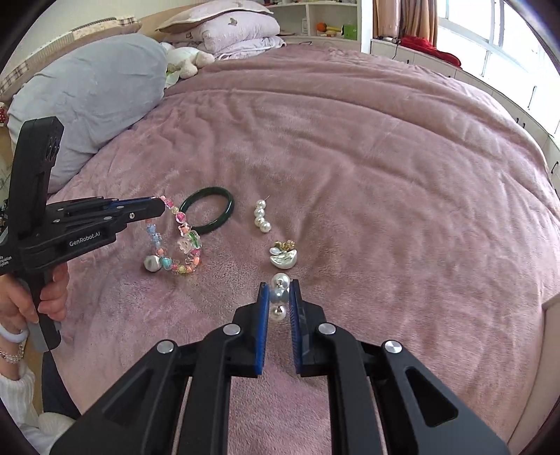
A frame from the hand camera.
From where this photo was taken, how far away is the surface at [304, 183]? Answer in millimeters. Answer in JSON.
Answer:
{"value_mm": 259}
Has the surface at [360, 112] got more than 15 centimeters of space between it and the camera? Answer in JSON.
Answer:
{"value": true}
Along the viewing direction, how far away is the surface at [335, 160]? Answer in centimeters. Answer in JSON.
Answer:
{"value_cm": 28.2}
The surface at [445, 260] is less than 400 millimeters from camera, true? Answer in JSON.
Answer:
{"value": true}
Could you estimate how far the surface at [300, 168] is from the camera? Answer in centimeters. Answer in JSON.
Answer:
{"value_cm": 27.6}
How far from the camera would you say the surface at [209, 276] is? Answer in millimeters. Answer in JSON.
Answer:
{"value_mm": 202}
